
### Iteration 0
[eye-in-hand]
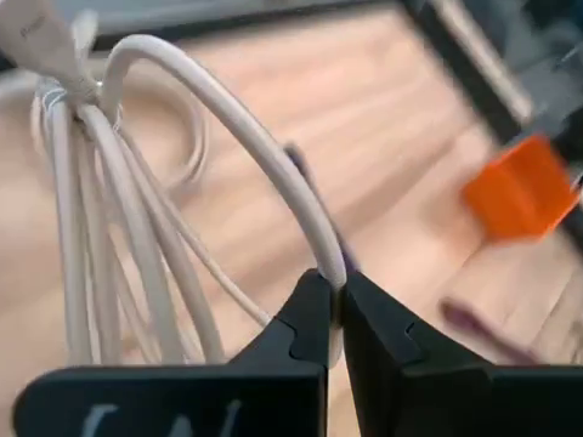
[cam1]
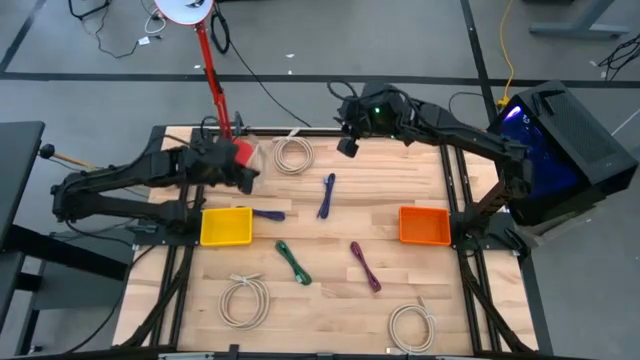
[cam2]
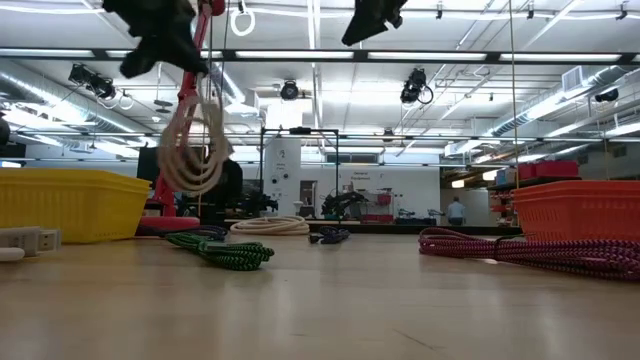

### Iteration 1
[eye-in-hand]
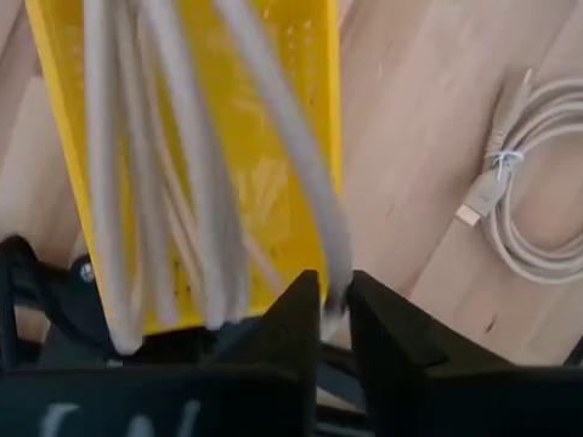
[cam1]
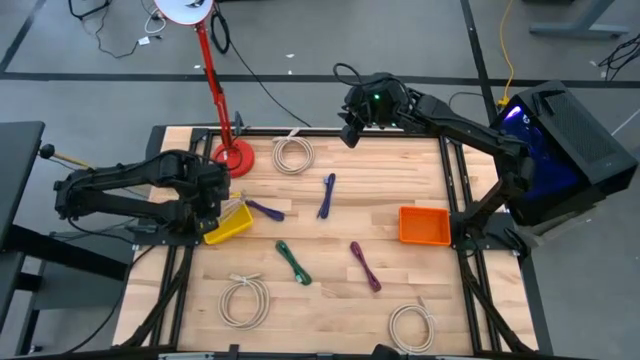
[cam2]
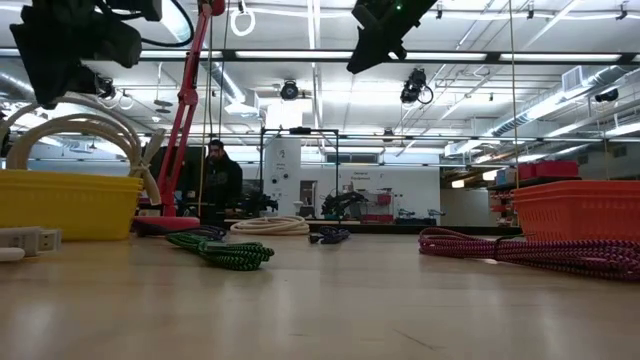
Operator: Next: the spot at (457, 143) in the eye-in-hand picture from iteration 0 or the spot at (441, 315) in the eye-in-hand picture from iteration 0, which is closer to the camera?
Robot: the spot at (441, 315) in the eye-in-hand picture from iteration 0
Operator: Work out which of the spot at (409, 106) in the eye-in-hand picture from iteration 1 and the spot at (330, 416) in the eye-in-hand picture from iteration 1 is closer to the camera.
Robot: the spot at (409, 106) in the eye-in-hand picture from iteration 1
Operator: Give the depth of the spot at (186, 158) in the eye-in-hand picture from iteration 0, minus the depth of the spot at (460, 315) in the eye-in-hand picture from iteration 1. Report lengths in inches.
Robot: 2.5 inches
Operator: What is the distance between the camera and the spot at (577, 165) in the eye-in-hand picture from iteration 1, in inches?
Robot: 11.6 inches
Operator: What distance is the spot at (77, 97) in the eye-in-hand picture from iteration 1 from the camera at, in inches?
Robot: 5.9 inches
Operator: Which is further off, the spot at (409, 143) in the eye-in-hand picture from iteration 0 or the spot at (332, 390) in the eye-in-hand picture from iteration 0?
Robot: the spot at (409, 143) in the eye-in-hand picture from iteration 0
